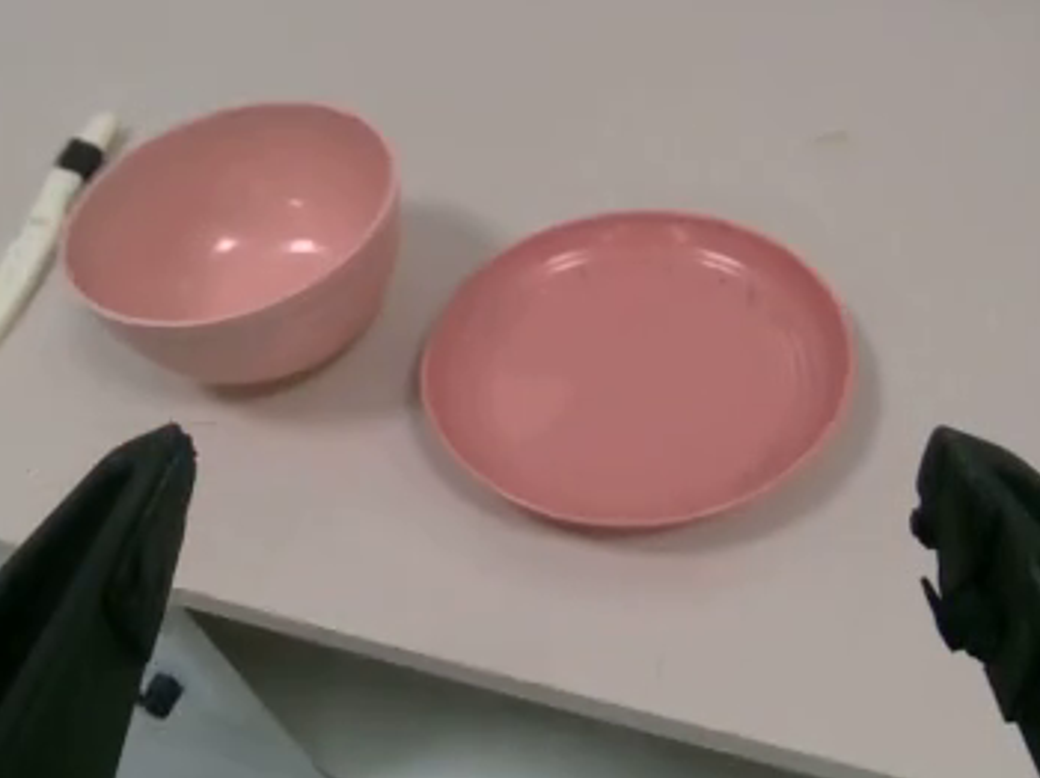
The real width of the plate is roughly 17 centimeters.
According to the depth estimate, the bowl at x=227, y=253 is 47 centimeters from the camera.
